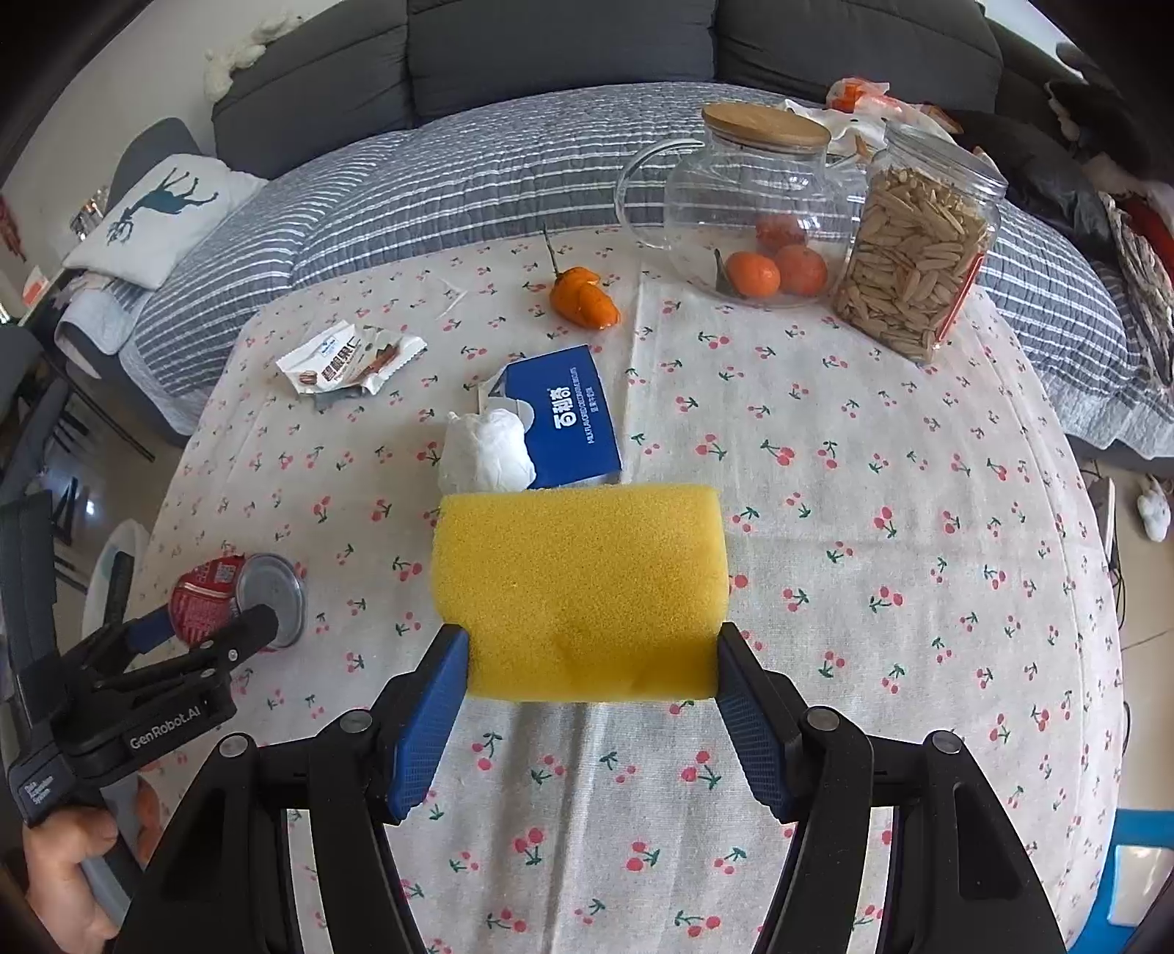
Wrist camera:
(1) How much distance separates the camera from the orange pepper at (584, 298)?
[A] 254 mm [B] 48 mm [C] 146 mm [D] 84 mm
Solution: A
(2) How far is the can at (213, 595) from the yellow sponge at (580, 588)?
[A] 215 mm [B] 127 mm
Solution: A
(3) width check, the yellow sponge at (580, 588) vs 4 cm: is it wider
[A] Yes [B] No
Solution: A
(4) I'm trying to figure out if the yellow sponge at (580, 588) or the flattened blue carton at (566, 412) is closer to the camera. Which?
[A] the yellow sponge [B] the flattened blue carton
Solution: A
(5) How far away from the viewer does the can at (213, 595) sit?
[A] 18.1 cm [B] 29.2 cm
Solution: A
